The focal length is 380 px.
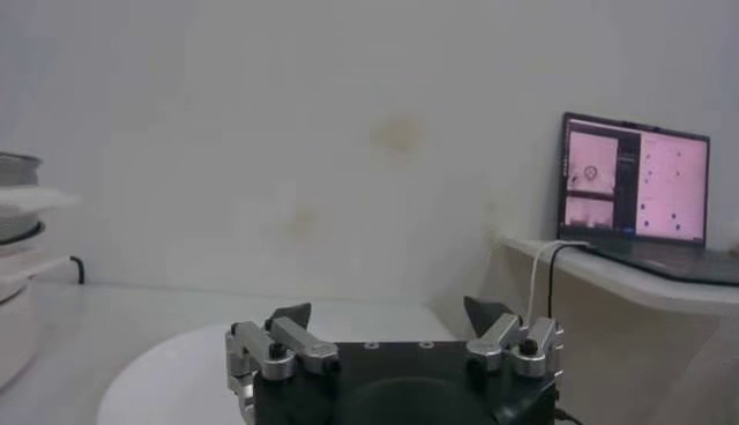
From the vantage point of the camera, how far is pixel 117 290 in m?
0.631

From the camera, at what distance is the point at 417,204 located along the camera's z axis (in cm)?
74.2

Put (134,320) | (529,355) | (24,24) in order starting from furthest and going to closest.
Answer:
(24,24), (134,320), (529,355)

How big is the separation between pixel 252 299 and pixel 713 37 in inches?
43.93

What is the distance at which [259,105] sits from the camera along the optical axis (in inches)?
26.51

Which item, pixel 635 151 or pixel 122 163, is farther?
pixel 635 151

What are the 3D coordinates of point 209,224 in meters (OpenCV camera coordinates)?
(-0.290, 0.008, 0.675)

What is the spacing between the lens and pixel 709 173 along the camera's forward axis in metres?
0.848

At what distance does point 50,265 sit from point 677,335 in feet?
3.576

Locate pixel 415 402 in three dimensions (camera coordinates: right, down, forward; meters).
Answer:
(0.014, 0.061, 0.128)

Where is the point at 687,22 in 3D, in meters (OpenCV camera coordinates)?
(0.684, -0.427, 0.818)

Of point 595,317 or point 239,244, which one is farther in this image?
point 595,317

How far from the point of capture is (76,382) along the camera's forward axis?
1.287ft

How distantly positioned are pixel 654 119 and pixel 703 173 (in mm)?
165

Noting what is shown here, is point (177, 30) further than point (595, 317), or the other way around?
point (595, 317)

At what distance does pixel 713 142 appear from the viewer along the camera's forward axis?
0.853 meters

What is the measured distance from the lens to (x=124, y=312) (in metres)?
0.560

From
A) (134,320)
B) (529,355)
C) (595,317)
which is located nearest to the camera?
(529,355)

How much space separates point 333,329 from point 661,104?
33.20 inches

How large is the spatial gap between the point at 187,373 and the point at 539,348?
0.392 m

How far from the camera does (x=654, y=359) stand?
817 mm

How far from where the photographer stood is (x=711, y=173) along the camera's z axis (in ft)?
2.789

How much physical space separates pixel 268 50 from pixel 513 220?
57.1 centimetres
